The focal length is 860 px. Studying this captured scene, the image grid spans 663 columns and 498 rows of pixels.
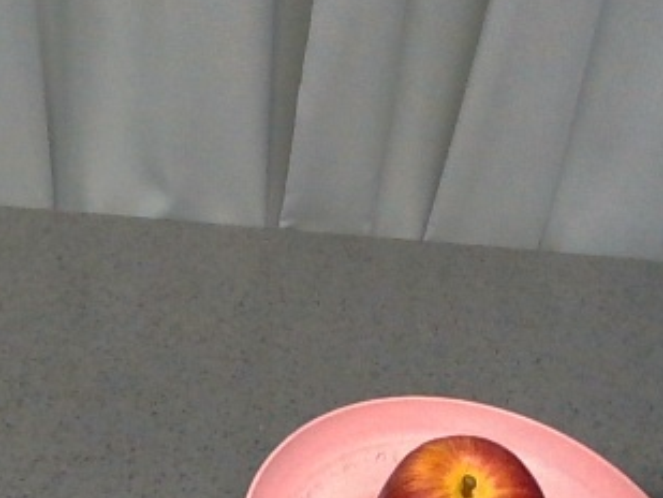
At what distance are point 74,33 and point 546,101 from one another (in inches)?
14.75

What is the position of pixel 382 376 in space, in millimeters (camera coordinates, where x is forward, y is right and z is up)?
(583, 34, -87)

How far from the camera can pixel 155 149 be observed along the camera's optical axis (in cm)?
71.9

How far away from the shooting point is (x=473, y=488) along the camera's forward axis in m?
0.394

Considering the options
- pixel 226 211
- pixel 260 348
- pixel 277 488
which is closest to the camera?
pixel 277 488

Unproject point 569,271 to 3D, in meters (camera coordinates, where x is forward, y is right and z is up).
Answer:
(0.748, 0.198, -0.020)

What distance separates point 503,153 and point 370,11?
162 mm

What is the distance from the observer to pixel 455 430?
0.512m

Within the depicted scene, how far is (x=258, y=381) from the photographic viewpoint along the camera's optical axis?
1.850 ft

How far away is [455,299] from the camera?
2.242 ft

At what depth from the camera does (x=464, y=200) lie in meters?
0.747

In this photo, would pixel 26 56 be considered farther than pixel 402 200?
No

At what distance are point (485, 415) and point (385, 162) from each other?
0.282m

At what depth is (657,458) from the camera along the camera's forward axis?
547 mm

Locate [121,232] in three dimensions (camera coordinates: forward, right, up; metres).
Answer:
(0.716, -0.179, 0.014)

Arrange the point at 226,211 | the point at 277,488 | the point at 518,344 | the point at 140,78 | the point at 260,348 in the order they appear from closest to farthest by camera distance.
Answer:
the point at 277,488, the point at 260,348, the point at 518,344, the point at 140,78, the point at 226,211

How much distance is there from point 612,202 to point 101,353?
449mm

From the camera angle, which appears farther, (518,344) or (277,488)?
(518,344)

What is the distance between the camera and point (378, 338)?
0.624m

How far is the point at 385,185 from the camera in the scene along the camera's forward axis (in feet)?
2.456

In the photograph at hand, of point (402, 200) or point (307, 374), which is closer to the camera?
point (307, 374)

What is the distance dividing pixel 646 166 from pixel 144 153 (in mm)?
416

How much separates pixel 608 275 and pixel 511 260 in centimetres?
8.0
